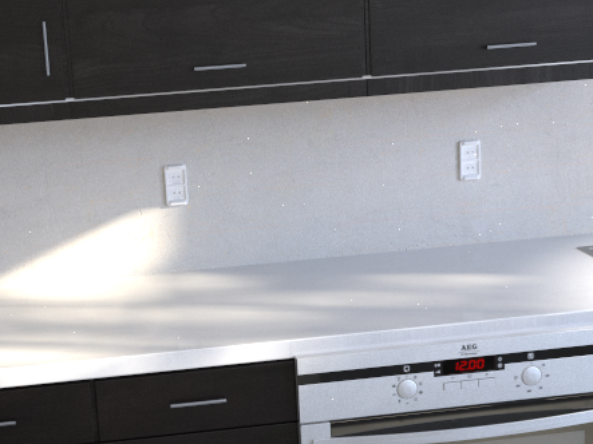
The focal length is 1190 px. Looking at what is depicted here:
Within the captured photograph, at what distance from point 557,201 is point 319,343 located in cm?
109

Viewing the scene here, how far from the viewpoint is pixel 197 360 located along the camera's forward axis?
2.60 m

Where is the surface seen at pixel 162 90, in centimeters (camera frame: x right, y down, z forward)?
(-32, -31, 280)

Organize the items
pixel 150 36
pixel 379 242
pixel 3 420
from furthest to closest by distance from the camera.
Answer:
pixel 379 242, pixel 150 36, pixel 3 420

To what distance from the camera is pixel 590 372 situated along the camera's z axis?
278 centimetres

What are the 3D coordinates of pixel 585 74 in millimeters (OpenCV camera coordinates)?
(716, -369, 3021)

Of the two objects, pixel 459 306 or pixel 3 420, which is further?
pixel 459 306

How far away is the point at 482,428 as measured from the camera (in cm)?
272

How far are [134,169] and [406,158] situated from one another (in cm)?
75

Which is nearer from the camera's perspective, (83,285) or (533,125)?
(83,285)

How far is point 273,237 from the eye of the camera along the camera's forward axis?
3.28m

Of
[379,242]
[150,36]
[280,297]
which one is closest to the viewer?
[150,36]

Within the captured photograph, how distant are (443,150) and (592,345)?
0.79 meters

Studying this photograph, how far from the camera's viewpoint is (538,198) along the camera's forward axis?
11.2 feet

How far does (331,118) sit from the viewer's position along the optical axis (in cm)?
325

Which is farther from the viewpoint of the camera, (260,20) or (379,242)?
(379,242)

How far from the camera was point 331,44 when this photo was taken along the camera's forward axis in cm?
287

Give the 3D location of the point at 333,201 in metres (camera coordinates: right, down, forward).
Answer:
(0.10, -0.06, 3.30)

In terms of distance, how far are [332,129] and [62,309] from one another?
0.89 meters

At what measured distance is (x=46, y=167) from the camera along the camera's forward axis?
10.2 feet

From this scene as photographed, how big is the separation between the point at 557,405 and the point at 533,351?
0.49 feet

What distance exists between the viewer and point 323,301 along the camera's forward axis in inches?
115

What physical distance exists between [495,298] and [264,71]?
775 mm
